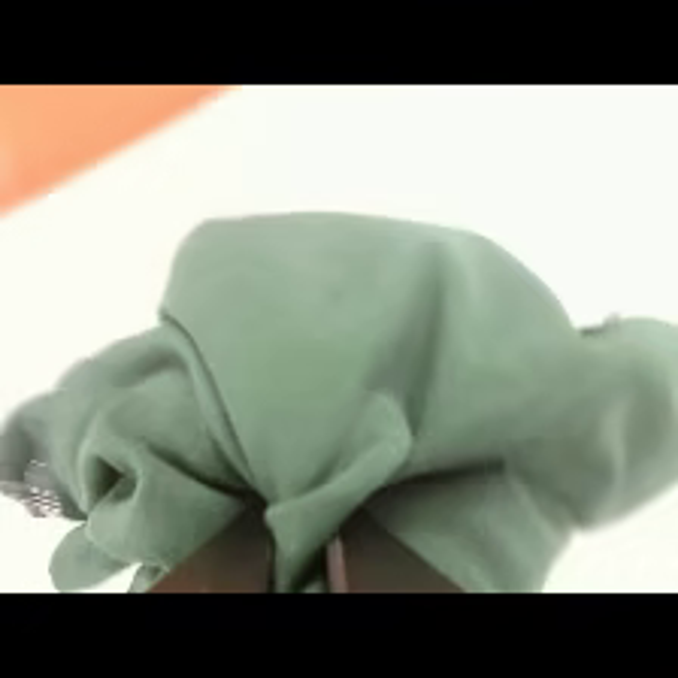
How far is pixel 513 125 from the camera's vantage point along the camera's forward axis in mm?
346

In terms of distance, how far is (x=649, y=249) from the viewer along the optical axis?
0.314m

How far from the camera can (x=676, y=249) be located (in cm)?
31.5

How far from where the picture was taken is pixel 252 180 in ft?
1.219

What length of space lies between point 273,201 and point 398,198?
0.065 m

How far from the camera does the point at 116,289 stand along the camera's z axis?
14.42 inches

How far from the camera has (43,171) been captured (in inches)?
15.38

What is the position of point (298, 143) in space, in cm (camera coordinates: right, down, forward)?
(0.2, -12.5, 37.3)

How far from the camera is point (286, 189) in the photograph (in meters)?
0.366

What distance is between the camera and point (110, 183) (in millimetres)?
388

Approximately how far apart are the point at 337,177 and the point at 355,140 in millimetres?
23

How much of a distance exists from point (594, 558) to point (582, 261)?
13.2 centimetres

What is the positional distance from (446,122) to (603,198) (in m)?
0.087

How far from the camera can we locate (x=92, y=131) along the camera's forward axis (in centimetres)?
38.7

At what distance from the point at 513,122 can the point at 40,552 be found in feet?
1.039

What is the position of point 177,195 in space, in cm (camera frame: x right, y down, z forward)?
(-6.2, -9.7, 37.0)

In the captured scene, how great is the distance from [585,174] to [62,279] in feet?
0.887

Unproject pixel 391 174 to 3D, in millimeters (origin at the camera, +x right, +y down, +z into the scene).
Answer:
(50, -104, 354)
